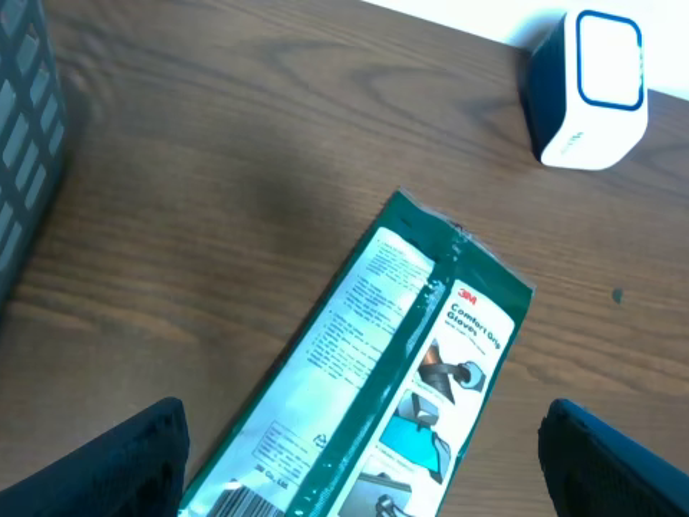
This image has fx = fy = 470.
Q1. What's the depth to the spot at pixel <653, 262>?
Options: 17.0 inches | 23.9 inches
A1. 17.0 inches

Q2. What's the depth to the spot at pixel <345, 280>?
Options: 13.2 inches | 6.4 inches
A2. 13.2 inches

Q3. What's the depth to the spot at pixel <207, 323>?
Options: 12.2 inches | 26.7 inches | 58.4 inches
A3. 12.2 inches

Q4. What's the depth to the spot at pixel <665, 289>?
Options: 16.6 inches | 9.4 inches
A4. 16.6 inches

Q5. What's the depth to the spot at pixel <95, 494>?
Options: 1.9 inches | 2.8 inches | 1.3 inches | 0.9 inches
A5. 2.8 inches

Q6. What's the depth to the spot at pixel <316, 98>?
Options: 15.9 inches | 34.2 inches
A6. 15.9 inches

